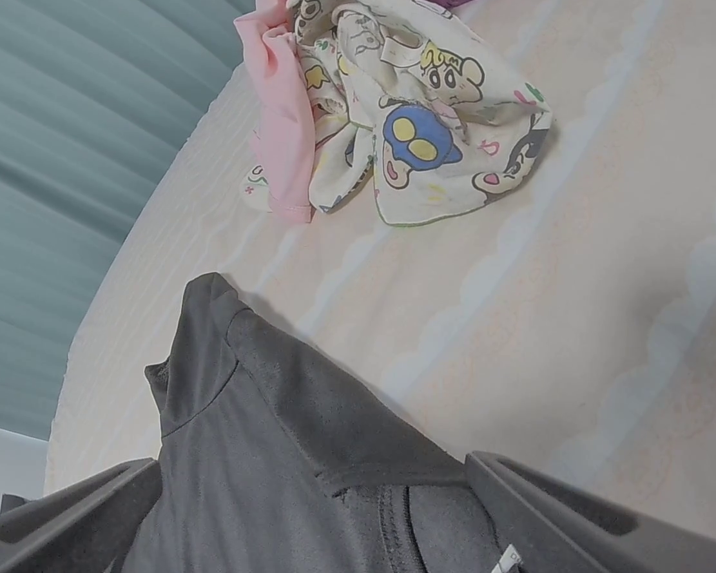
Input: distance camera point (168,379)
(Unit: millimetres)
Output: 265 millimetres.
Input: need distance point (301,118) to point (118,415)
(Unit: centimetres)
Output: 45.3 centimetres.
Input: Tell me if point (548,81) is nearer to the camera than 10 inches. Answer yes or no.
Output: Yes.
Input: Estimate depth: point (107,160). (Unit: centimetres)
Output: 110.8 centimetres.
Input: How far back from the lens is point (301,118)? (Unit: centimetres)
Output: 20.9 centimetres.
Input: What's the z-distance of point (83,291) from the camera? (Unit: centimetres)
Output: 132.8 centimetres.
